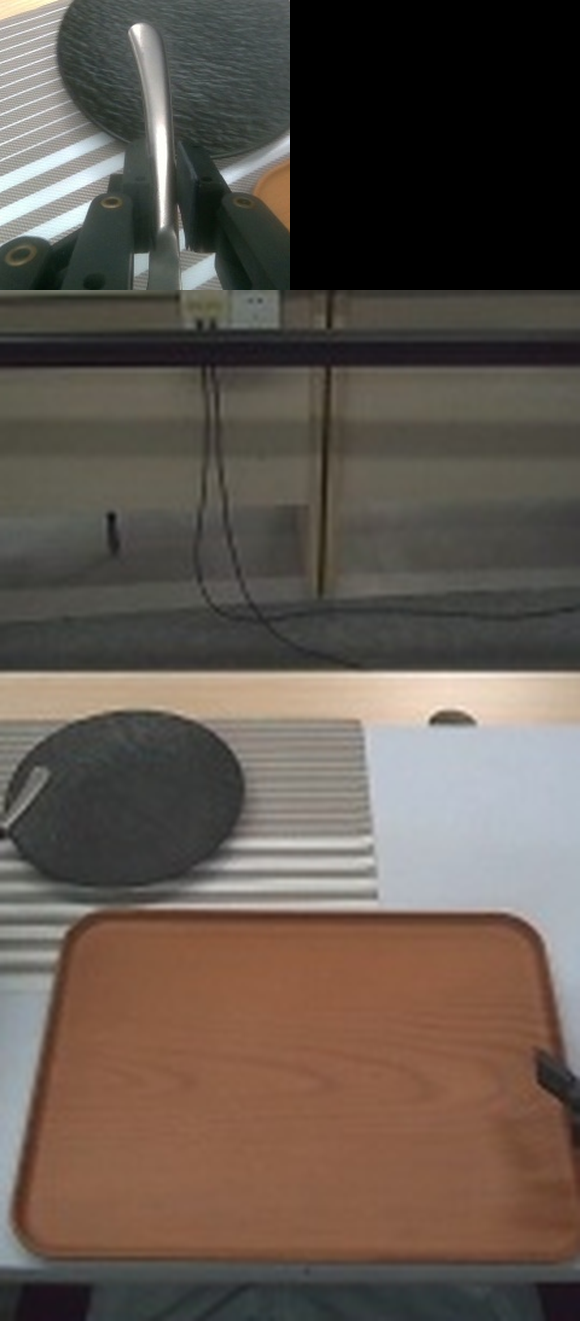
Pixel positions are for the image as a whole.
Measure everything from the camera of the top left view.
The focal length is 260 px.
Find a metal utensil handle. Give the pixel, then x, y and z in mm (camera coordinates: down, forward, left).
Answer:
[156, 121], at (-8, 94, -4)

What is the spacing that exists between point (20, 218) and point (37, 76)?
0.118 metres

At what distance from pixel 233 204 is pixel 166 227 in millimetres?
26

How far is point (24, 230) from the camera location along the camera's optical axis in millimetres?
169

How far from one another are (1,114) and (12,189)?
0.213ft

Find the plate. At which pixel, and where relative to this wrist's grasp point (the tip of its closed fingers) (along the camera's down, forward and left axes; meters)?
[220, 67], offset (-0.072, 0.104, -0.056)

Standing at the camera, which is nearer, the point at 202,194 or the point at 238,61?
the point at 202,194

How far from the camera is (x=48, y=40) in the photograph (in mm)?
238

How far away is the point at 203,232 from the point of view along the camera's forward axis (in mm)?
76

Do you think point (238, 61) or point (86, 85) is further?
point (238, 61)

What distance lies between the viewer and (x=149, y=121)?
0.095 meters

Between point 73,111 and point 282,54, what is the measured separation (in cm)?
17.6

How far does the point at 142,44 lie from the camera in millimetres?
102

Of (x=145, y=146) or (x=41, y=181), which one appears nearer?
(x=145, y=146)

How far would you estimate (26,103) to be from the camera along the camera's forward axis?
0.211m

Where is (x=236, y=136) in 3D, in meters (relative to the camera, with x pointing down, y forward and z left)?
(-0.006, 0.185, -0.064)

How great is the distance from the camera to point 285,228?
0.061 m

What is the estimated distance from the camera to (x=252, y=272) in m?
0.054

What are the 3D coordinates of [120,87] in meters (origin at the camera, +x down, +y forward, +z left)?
(-0.044, 0.203, 0.019)
